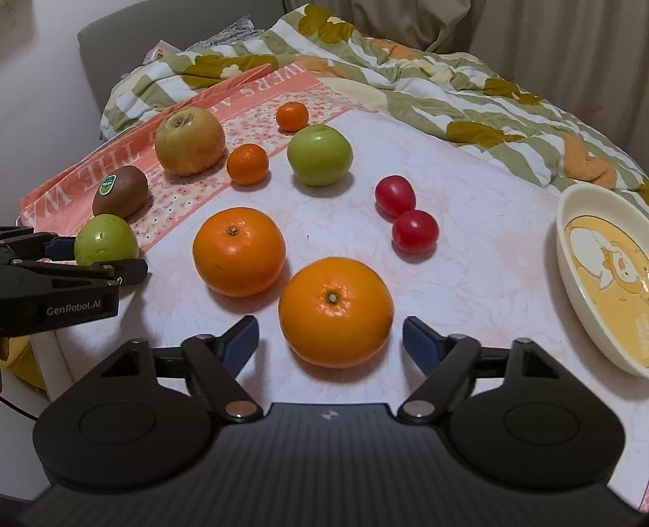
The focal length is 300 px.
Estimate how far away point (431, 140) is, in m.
0.301
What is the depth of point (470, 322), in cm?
17.3
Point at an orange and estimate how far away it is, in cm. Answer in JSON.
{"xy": [336, 308], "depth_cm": 13.6}
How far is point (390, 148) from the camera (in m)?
0.288
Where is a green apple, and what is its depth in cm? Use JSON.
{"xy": [321, 156], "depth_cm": 22.5}
